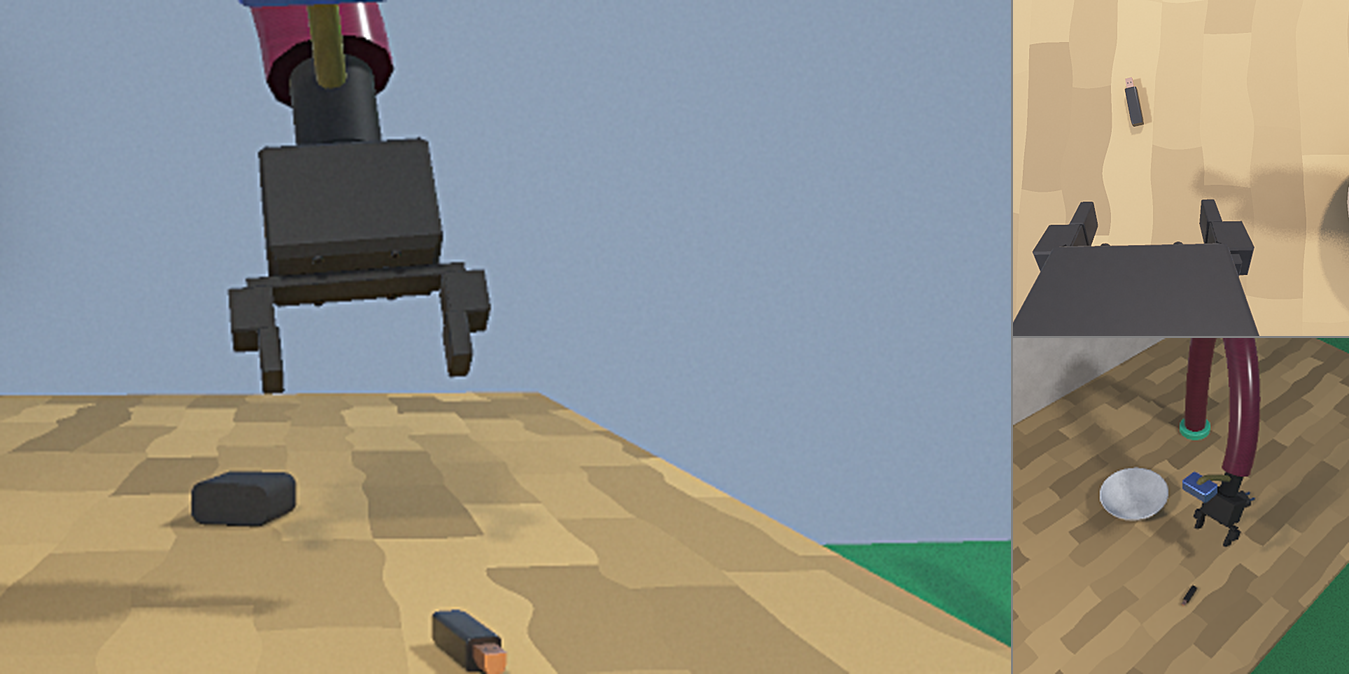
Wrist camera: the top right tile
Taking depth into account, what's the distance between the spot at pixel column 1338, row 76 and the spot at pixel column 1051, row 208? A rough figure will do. 0.35 meters.
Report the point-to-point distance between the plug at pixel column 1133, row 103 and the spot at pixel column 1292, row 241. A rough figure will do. 0.23 meters.
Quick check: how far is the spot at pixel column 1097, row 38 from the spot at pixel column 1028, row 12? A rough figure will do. 0.10 meters.
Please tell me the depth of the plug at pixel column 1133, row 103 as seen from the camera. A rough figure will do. 0.24 meters.
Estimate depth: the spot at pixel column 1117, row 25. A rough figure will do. 0.26 meters.
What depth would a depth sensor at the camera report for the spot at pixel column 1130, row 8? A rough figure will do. 0.26 meters.
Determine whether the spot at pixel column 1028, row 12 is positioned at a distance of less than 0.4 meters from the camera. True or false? True.
